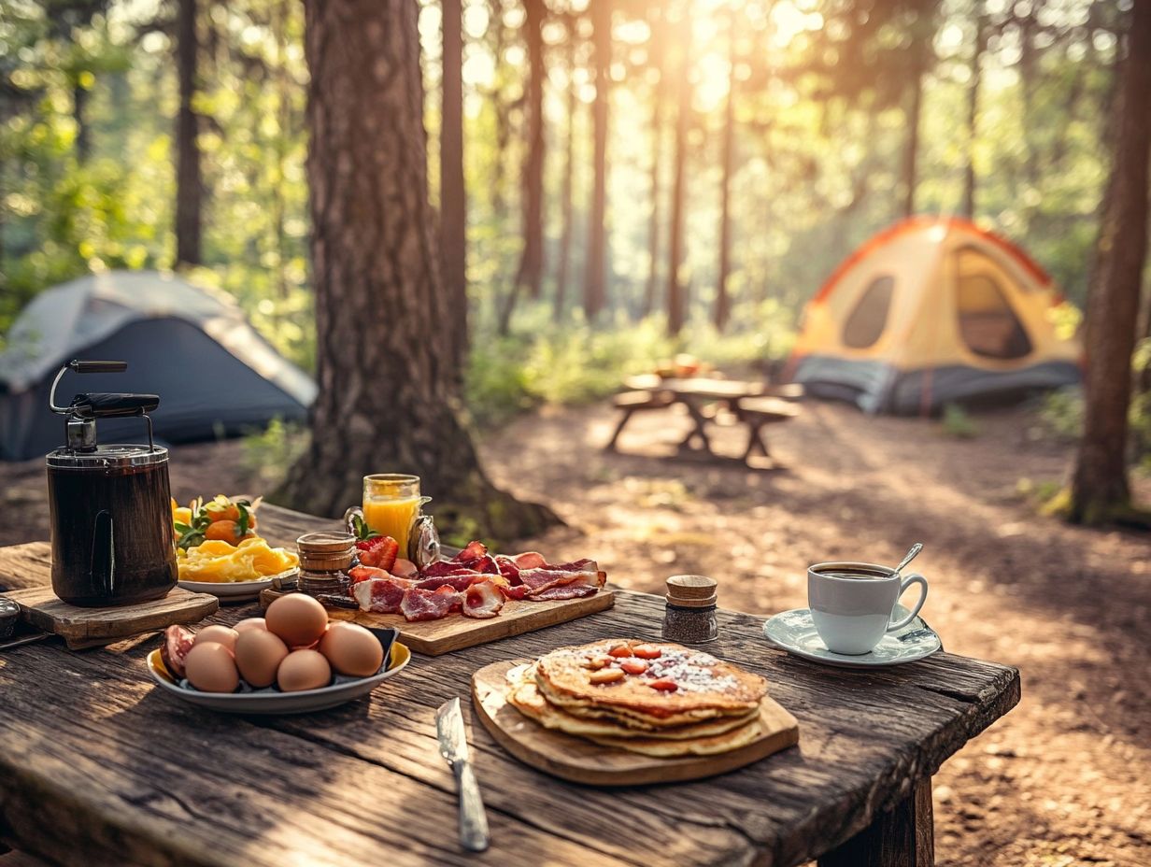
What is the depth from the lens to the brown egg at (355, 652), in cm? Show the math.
Opposite edges: (319, 649), (382, 649)
True span parallel to the image plane ≈ 10.2 cm
Span in the image = 382 - 319 = 63 px
Focal length ≈ 1000 px
Depth = focal length * true span / span in the image = 1000 * 10.2 / 63 = 161.9 cm
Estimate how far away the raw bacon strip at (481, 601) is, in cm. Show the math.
Opposite edges: (463, 599), (506, 599)
True span parallel to the image plane ≈ 8.8 cm
Span in the image = 506 - 463 = 43 px
Depth = focal length * true span / span in the image = 1000 * 8.8 / 43 = 204.7 cm
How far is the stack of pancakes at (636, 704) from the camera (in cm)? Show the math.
Opposite edges: (507, 683), (761, 707)
True span parallel to the image plane ≈ 37.5 cm
Span in the image = sqrt((761 - 507)^2 + (707 - 683)^2) = 255 px
Depth = focal length * true span / span in the image = 1000 * 37.5 / 255 = 147.1 cm
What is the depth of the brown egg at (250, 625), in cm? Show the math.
Opposite edges: (232, 628), (266, 623)
True span parallel to the image plane ≈ 5.4 cm
Span in the image = sqrt((266 - 232)^2 + (628 - 623)^2) = 34 px
Depth = focal length * true span / span in the image = 1000 * 5.4 / 34 = 158.8 cm
